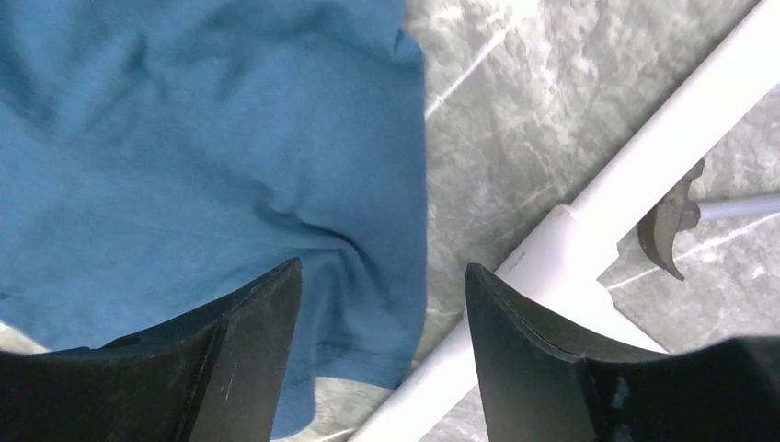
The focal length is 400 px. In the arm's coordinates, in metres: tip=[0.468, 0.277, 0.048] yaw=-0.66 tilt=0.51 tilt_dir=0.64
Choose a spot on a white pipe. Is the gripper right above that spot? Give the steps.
White pipe: pixel (597, 221)
Where the gripper would land: (374, 233)
Gap right in the image ~ 0.092 m
Gap up in the image ~ 0.008 m
Image right, in the arm's axes = (cos(yaw), sin(yaw)) = (cos(-0.66), sin(-0.66)) = (0.790, -0.613)
Image up, in the arm's axes = (-sin(yaw), cos(yaw)) = (0.613, 0.790)
Move = gap right * image right + gap up * image up = 0.092 * (0.790, -0.613) + 0.008 * (0.613, 0.790) = (0.078, -0.050) m
Goal = tip + move = (0.468, 0.277) + (0.078, -0.050) = (0.546, 0.227) m
Length of the move = sqrt(0.078**2 + (-0.050)**2) = 0.093 m
Lined up (within 0.02 m)? 0.093 >= 0.02, so no
